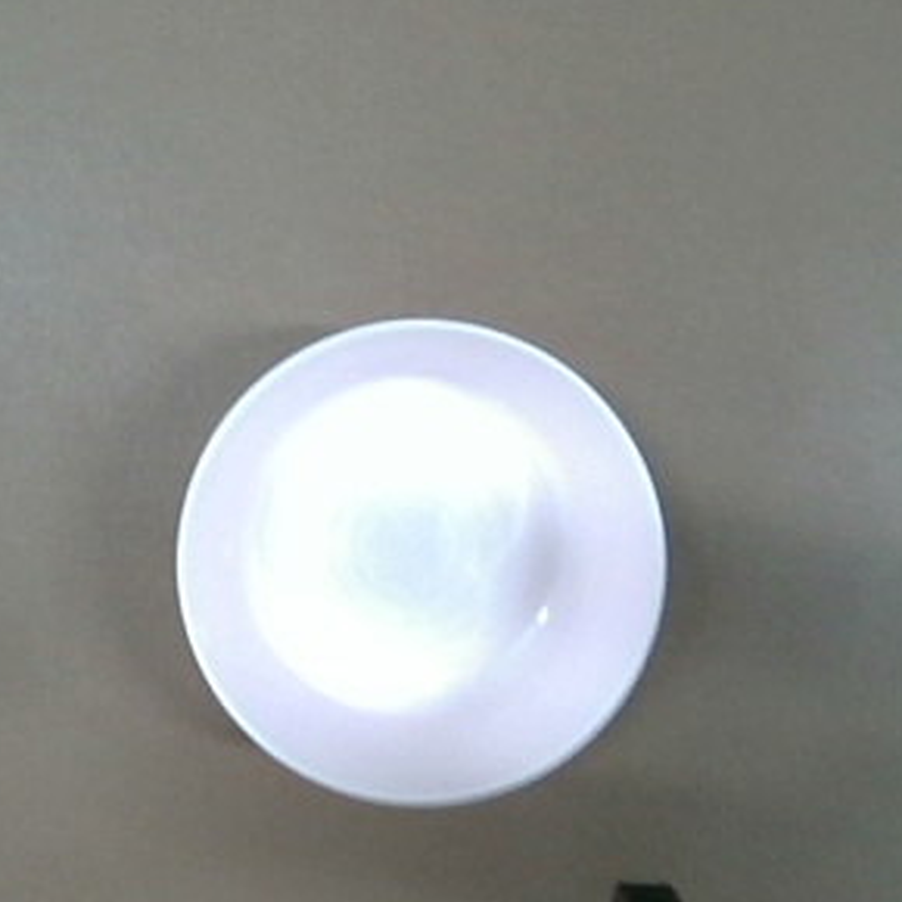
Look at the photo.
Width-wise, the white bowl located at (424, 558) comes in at 12.1 centimetres.
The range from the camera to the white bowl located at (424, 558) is 33.5 centimetres.
